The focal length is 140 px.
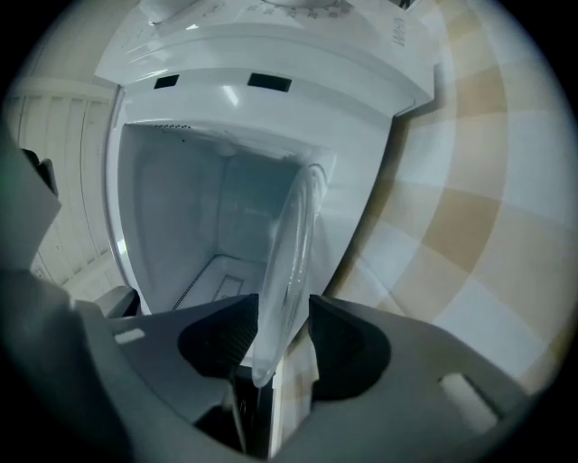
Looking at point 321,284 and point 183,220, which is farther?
point 183,220

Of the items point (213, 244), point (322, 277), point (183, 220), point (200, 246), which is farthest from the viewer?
point (213, 244)

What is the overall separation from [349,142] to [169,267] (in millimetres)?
285

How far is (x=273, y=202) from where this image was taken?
0.323 m

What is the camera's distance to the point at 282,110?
0.065 metres

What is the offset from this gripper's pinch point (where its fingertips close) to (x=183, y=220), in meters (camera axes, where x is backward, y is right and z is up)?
(-0.106, -0.180, 0.070)

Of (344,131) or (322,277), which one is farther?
(322,277)

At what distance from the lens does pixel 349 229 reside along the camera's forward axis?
91mm

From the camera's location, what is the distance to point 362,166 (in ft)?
0.246

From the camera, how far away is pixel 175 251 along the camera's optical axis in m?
0.199

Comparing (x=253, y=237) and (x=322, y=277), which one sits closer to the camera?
(x=322, y=277)

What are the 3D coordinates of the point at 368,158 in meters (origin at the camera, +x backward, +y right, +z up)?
(-0.073, 0.052, 0.045)

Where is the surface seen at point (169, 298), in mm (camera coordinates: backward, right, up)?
(-177, -204, -120)

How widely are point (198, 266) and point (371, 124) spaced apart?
1.223ft

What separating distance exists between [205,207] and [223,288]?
198 mm

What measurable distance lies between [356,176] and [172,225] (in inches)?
10.01

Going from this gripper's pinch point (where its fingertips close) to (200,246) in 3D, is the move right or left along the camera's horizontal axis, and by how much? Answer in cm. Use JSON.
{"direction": "left", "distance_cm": 19.6}

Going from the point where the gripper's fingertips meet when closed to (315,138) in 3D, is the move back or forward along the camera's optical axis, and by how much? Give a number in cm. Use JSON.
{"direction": "back", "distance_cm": 3.4}

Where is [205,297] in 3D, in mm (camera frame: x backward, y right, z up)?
(-251, -176, -147)

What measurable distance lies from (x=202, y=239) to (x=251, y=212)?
0.135 m

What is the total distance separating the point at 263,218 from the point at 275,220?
32 mm

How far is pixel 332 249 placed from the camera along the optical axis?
9.8 centimetres

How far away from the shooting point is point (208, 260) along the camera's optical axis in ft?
1.077

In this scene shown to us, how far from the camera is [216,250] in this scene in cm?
35.8

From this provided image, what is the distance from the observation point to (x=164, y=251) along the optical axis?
6.69 inches

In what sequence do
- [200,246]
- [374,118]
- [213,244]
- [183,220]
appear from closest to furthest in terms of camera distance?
[374,118], [183,220], [200,246], [213,244]

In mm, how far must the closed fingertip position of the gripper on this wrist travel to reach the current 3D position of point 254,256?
292
